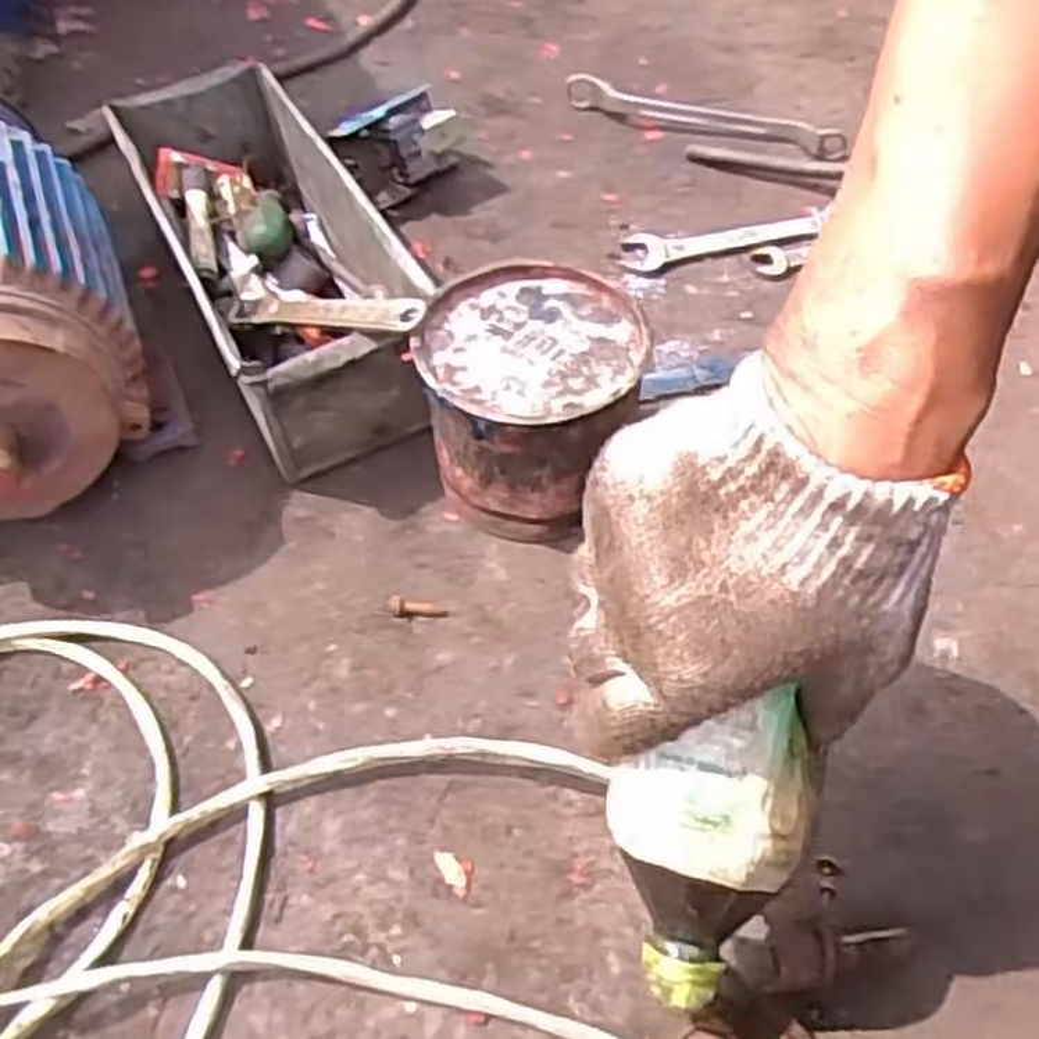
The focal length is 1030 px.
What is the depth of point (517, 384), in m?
0.52
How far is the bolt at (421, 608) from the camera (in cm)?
56.4
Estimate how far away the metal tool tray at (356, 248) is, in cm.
67.4
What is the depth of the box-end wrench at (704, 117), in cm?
81.7
